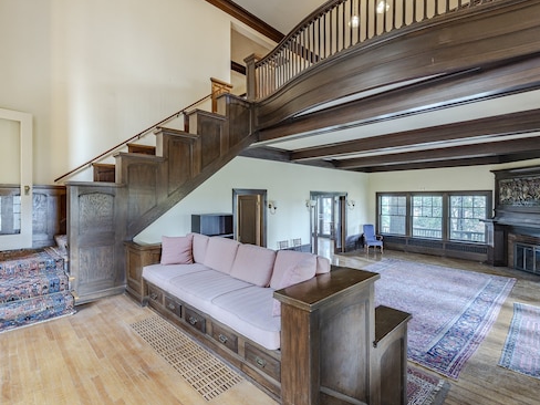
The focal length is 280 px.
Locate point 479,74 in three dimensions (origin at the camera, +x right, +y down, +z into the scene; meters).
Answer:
(2.00, -1.22, 2.64)

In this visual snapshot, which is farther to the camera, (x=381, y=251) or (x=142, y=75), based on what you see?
(x=381, y=251)

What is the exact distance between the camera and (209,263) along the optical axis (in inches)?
141

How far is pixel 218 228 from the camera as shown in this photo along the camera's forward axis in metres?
5.49

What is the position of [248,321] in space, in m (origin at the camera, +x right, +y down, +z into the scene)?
(-0.17, 0.92, 2.18)

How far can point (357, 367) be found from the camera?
2008 millimetres

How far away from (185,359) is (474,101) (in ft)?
12.6

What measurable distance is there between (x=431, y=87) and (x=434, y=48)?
45 centimetres

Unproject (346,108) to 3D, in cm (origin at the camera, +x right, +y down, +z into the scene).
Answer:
(104, -128, 374)

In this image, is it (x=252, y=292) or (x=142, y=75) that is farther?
(x=142, y=75)

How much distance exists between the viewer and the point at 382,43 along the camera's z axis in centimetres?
288

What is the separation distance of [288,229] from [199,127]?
3.90m

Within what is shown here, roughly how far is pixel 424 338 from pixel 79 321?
4.18m

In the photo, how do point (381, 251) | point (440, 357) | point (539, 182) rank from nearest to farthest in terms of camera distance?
point (440, 357) < point (539, 182) < point (381, 251)

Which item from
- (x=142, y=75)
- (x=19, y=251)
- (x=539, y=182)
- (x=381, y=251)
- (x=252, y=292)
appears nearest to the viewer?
(x=252, y=292)

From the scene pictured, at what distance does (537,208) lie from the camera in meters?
6.35

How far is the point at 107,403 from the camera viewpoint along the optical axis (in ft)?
6.31

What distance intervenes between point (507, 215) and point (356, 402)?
24.3ft

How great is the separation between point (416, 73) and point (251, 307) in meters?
2.69

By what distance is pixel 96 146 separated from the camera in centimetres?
478

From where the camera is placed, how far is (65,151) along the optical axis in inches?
182

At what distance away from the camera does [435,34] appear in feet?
8.44
